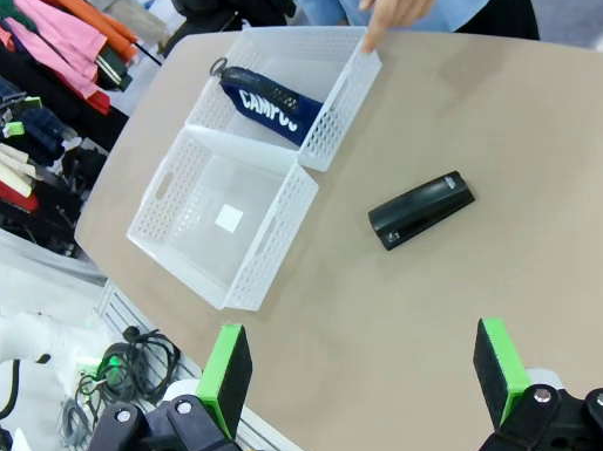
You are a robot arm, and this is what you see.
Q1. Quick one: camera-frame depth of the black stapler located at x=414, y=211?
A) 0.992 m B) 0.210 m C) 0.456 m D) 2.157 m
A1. C

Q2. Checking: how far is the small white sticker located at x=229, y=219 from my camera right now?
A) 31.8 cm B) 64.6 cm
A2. B

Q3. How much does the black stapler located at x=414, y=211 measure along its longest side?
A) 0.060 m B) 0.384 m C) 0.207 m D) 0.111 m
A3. D

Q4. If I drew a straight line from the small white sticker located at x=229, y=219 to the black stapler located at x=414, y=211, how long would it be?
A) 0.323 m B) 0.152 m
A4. A

